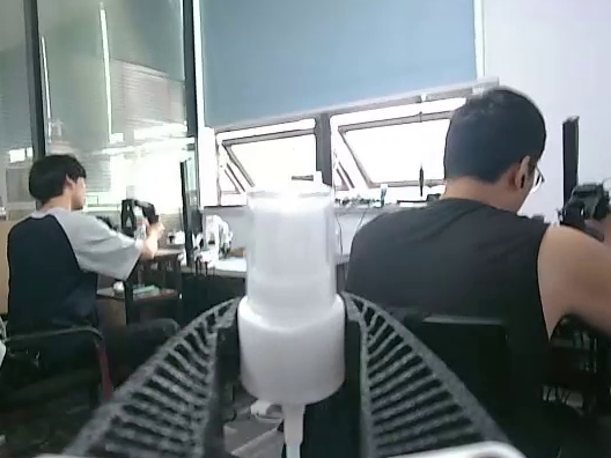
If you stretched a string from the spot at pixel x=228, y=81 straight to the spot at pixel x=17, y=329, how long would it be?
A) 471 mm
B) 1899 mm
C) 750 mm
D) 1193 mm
B) 1899 mm
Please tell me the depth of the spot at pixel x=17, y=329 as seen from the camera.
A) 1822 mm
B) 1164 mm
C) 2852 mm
A) 1822 mm
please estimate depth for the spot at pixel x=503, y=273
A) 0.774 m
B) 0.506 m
A) 0.774 m
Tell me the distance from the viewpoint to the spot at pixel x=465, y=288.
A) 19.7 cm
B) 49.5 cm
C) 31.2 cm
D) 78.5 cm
D) 78.5 cm
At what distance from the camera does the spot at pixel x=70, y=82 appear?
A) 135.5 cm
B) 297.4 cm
B) 297.4 cm
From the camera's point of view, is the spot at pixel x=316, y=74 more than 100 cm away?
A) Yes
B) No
A) Yes
